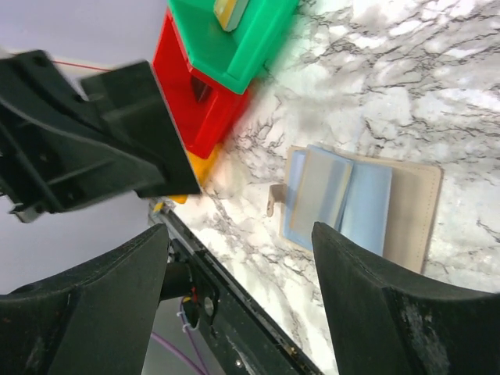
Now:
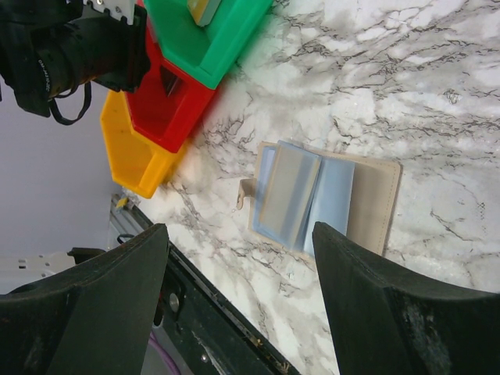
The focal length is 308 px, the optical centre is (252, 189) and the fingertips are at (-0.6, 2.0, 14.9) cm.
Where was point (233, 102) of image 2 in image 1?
[261, 106]
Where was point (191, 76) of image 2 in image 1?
[219, 83]
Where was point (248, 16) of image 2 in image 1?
[273, 17]
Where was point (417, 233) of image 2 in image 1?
[462, 244]
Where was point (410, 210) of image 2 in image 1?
[453, 219]
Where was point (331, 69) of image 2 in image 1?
[362, 67]
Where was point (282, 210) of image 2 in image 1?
[313, 217]
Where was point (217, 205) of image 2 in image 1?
[248, 210]
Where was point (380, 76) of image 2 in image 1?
[415, 73]
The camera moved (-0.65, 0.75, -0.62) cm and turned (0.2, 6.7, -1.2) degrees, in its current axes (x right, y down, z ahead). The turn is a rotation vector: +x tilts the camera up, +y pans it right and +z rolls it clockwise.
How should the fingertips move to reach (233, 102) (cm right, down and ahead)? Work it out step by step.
Match in image 1: (261, 106)
Lens distortion: small
With the camera's turn undone = (261, 106) rotated by (-0.2, -6.7, 1.2) degrees = (227, 107)
Parallax in x = 227 - 233 = -6 px, too small to triangulate
Depth by eye ≈ 38.3 cm
Right of the camera = (x - centre x) · depth / focal length = (233 - 252) · 38.3 / 308 = -2.4 cm
Down from the camera = (y - centre y) · depth / focal length = (102 - 189) · 38.3 / 308 = -10.8 cm
Offset = (right, down, depth) - fingertips = (-2.4, -10.8, 38.3) - (-0.6, 2.0, 14.9) = (-1.8, -12.8, 23.4) cm
Is that point where the fingertips would close? no
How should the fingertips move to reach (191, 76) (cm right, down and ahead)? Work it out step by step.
Match in image 1: (219, 83)
Lens distortion: small
With the camera's turn undone = (219, 83) rotated by (-0.2, -6.7, 1.2) degrees = (184, 81)
Parallax in x = 184 - 191 = -7 px, too small to triangulate
Depth by eye ≈ 35.8 cm
Right of the camera = (x - centre x) · depth / focal length = (191 - 252) · 35.8 / 308 = -7.1 cm
Down from the camera = (y - centre y) · depth / focal length = (76 - 189) · 35.8 / 308 = -13.1 cm
Offset = (right, down, depth) - fingertips = (-7.1, -13.1, 35.8) - (-0.6, 2.0, 14.9) = (-6.5, -15.1, 20.9) cm
Is that point where the fingertips would close? no
